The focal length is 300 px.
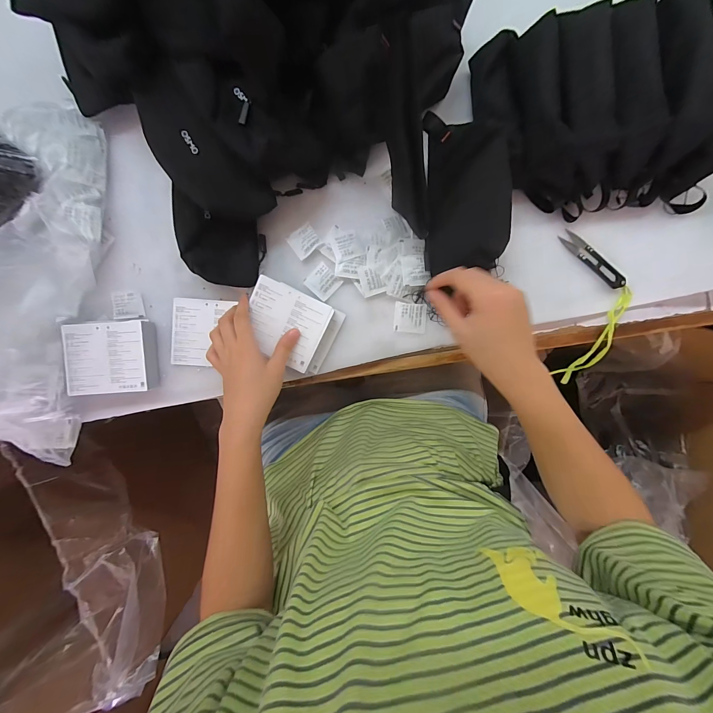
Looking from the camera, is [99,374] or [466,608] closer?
[466,608]

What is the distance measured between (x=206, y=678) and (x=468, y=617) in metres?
0.20

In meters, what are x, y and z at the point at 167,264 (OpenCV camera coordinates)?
(-0.259, -0.126, 0.414)

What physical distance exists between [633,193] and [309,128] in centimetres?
42.0

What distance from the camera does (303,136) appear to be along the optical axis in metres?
0.36

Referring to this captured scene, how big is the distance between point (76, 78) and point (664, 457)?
1.41m

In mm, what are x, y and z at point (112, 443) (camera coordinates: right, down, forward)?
(-571, 204, 706)

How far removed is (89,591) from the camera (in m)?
0.59

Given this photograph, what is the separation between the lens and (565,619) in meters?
0.19

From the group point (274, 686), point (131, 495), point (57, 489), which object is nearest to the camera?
point (274, 686)

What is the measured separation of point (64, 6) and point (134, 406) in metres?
0.44

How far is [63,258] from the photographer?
372 millimetres

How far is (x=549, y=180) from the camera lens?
0.36 m

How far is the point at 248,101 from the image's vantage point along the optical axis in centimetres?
33.5

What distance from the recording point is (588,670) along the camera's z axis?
16.5cm

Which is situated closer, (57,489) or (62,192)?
(62,192)

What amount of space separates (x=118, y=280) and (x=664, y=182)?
706 mm

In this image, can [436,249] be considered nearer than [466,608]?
No

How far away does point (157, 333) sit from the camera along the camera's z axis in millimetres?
409

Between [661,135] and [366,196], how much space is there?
329mm

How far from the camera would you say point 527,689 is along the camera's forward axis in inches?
6.58

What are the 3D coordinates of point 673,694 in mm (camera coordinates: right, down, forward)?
(162, 172, 154)

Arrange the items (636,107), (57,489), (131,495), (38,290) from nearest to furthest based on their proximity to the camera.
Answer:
(636,107) < (38,290) < (57,489) < (131,495)
